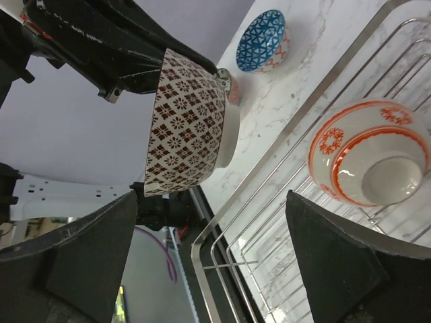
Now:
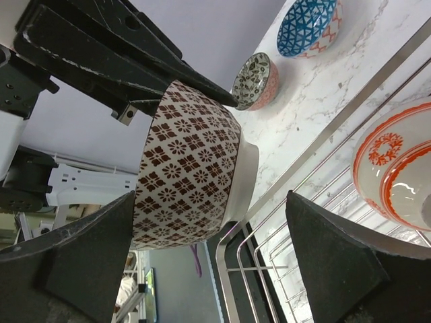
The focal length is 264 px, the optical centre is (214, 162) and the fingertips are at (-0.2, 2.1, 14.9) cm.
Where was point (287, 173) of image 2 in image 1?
[250, 175]
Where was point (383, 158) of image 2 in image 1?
[330, 148]
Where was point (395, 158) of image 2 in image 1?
[339, 147]
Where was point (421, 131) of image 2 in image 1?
[356, 125]
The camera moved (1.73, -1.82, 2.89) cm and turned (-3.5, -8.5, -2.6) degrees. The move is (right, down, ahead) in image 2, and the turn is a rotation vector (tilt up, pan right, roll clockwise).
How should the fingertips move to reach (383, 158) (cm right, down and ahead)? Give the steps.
Same point in image 1: (330, 148)
Lens distortion: small
Without the rotation = (330, 148) rotated by (3.5, 8.5, 2.6) degrees = (382, 137)
Parallax in y = 137 − 158 = -21 px
Pixels from centre = 137 − 162 = -25 px
Depth = (focal length × move down − pixels from centre × move ahead) ÷ parallax = (264 × (-1.82) − (-25) × 2.89) ÷ (-21) = (-480.48 − (-72.25)) ÷ (-21) = -408.23 ÷ (-21) = 19.4 cm
Right of the camera ≈ 12.6 cm
Down from the camera ≈ -0.3 cm
From the fingertips = (right, down, depth) − fingertips = (12.6, -0.3, 19.4) − (-0.2, 2.1, 14.9) = (12.8, -2.4, 4.5) cm
Between the fingers? no
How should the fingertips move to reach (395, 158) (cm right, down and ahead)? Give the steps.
Same point in image 1: (339, 147)
Lens distortion: small
Without the rotation = (339, 147) rotated by (3.5, 8.5, 2.6) degrees = (393, 136)
Parallax in y = 136 − 158 = -22 px
Pixels from centre = 136 − 162 = -26 px
Depth = (focal length × move down − pixels from centre × move ahead) ÷ parallax = (264 × (-1.82) − (-26) × 2.89) ÷ (-22) = (-480.48 − (-75.14)) ÷ (-22) = -405.34 ÷ (-22) = 18.4 cm
Right of the camera ≈ 12.8 cm
Down from the camera ≈ -0.3 cm
From the fingertips = (right, down, depth) − fingertips = (12.8, -0.3, 18.4) − (-0.2, 2.1, 14.9) = (13.0, -2.4, 3.5) cm
Between the fingers? no
